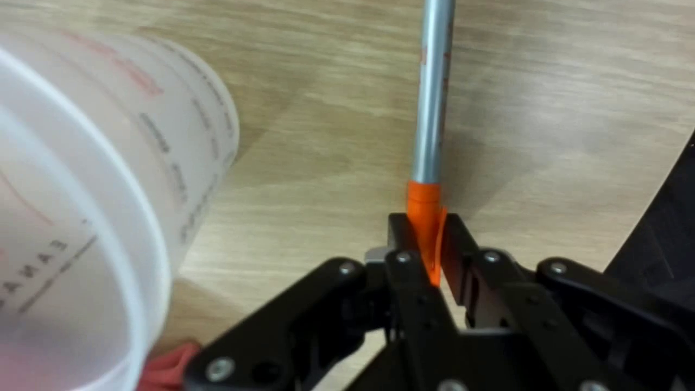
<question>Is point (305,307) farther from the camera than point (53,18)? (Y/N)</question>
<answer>N</answer>
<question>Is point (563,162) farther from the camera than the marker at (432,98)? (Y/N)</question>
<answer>Y</answer>
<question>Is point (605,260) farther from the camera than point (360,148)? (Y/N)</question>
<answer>Y</answer>
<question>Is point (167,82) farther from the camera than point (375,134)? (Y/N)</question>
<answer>N</answer>
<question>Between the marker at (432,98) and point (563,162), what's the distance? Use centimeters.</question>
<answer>7.1cm</answer>
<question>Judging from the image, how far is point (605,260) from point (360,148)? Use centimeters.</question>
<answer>13.4cm</answer>
